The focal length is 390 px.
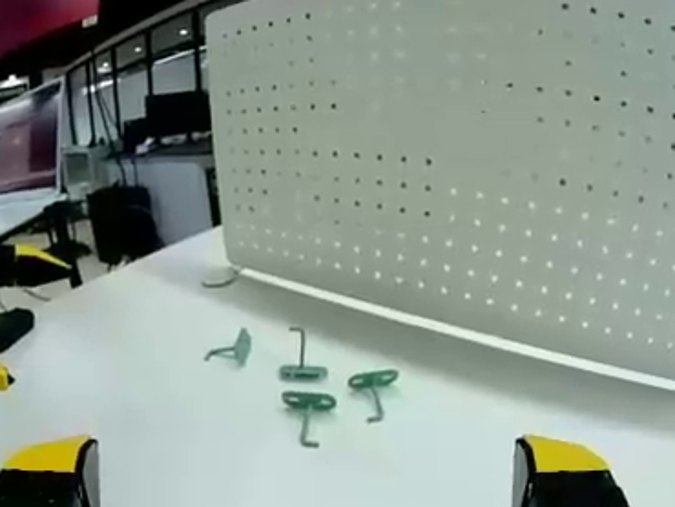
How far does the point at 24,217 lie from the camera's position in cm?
52.5

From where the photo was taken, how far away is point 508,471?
22.8cm

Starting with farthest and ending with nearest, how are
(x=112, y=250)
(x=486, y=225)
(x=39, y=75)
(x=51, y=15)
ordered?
1. (x=112, y=250)
2. (x=39, y=75)
3. (x=51, y=15)
4. (x=486, y=225)

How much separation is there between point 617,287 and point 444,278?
0.589ft

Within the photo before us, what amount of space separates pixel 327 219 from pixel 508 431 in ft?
0.952

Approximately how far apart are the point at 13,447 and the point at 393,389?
0.350m

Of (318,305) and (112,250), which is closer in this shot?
(318,305)

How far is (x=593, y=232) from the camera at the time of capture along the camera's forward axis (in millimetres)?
287

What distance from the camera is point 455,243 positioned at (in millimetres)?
366

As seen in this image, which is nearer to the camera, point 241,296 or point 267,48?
point 267,48

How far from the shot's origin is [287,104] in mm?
409

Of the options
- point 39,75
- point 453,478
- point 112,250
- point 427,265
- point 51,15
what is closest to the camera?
point 453,478

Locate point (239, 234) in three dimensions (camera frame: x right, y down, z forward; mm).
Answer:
(-134, -27, 521)

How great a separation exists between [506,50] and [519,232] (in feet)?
0.537

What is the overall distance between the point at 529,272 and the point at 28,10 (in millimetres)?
858

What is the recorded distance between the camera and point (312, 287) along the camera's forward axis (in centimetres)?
48.3

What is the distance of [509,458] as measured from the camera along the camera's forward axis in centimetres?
23.9

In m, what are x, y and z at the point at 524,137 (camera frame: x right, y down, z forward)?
(0.163, -0.100, 0.296)

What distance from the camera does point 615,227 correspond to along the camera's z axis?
0.274 meters

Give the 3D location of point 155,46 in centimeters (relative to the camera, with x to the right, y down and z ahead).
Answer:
(-233.1, -277.9, 415.2)

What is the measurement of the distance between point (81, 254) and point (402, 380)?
3.204m

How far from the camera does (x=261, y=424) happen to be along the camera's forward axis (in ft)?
0.928

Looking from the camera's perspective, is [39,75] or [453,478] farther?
[39,75]
